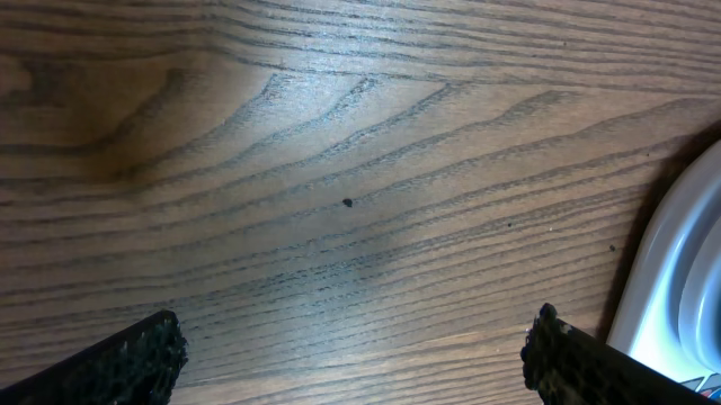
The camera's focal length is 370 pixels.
Do you know how far the fingertips are from the white scale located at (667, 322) (cm)? Leave out the unit.

20

